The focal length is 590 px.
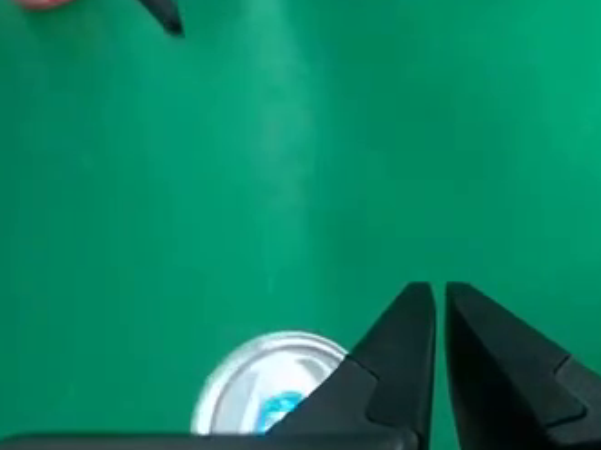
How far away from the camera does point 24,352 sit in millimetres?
354

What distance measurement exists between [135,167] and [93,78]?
0.10m

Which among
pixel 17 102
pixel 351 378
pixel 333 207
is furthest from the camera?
pixel 17 102

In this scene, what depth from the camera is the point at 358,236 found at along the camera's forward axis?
351 mm

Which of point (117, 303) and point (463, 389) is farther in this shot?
point (117, 303)

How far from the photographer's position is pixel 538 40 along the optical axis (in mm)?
410

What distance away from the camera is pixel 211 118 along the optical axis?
425mm

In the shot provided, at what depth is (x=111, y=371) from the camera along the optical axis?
13.28 inches

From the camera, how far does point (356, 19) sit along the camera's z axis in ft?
1.50

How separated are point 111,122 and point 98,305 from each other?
0.14 m

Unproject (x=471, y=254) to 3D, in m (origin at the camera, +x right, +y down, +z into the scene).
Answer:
(0.098, 0.017, 0.331)

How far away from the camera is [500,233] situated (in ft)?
1.10

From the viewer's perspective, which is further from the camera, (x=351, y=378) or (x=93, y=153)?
(x=93, y=153)

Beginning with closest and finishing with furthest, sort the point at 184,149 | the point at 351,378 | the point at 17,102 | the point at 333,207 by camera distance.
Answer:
the point at 351,378 → the point at 333,207 → the point at 184,149 → the point at 17,102

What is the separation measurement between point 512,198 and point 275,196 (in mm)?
147

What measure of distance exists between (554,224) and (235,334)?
0.634ft

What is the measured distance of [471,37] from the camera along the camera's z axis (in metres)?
0.42

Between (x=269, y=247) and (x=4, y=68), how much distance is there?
286 mm

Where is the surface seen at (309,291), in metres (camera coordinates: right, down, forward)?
(0.006, 0.037, 0.339)

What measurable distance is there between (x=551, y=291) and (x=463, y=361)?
253 millimetres

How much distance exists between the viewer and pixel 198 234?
0.37 metres

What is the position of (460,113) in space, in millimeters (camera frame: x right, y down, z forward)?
(108, -76, 387)

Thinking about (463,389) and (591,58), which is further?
(591,58)
